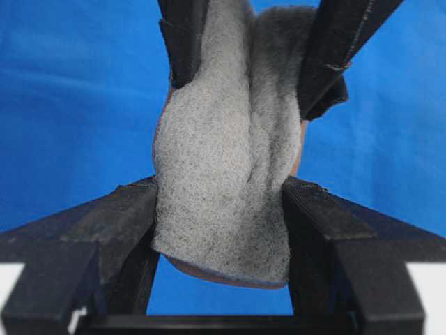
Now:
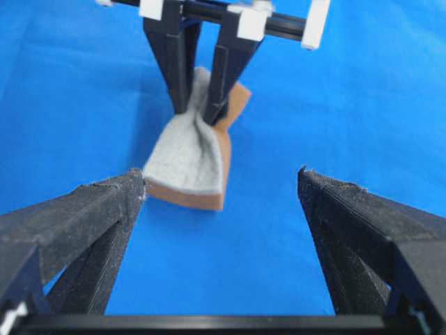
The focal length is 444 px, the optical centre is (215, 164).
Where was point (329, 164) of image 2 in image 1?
hidden
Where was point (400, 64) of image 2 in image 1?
[443, 94]
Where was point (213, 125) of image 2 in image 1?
moved
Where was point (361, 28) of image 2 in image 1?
[400, 46]
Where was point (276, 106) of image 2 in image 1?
hidden
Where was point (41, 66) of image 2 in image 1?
[20, 98]
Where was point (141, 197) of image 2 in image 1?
moved
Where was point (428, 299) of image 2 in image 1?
on the gripper
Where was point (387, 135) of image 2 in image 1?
[421, 186]
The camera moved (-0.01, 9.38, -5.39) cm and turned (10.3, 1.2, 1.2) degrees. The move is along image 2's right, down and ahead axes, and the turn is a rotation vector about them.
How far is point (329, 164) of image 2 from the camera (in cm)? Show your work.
Match in image 1: hidden, so can't triangulate
Depth by eye ≈ 35.2 cm
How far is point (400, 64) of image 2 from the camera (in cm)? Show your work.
Match in image 1: (443, 94)
Lens distortion: small
With the camera's turn undone = (443, 94) rotated by (-10.3, -1.2, -1.2) degrees = (428, 170)
Disparity in y = 170 − 64 = 106 px
Pixels from centre = 170 − 164 = 6 px
Depth = (focal length × move down − pixels from centre × move ahead) / disparity = (444 × 9.38 − 6 × (-5.39)) / 106 = (4164.72 − (-32.34)) / 106 = 4197.06 / 106 = 39.6 cm
